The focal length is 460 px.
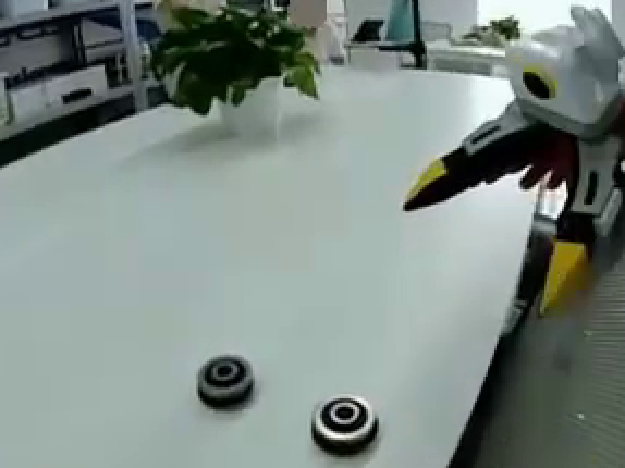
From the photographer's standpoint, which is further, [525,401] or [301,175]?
[301,175]

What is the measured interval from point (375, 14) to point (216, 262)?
522.3cm

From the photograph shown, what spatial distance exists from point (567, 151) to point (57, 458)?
45.3 cm

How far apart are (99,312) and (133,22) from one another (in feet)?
7.703

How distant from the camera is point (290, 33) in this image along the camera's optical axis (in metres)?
0.894

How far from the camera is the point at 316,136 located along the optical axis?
3.098ft

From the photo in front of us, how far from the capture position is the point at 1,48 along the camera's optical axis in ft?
6.996

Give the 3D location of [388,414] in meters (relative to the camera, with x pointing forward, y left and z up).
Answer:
(0.312, -0.057, -0.129)

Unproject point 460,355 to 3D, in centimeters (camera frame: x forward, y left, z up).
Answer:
(36.3, -12.5, -9.9)

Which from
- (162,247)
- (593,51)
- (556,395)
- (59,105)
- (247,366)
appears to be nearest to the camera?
(593,51)

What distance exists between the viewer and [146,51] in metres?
2.576

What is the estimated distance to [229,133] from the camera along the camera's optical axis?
1018 mm

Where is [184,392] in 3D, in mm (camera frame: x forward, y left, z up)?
(335, 100, -123)

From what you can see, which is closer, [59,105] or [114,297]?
[114,297]

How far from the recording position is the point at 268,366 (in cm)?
36.1

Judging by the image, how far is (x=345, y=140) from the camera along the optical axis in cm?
90.7

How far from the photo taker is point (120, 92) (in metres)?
2.376

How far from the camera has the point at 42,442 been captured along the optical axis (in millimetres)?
283

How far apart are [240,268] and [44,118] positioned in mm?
2129

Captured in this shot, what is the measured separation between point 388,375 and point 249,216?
0.333m

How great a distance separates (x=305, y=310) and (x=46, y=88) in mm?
2445

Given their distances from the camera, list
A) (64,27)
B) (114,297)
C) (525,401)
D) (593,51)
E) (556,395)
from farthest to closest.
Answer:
(64,27) > (114,297) > (525,401) > (556,395) > (593,51)
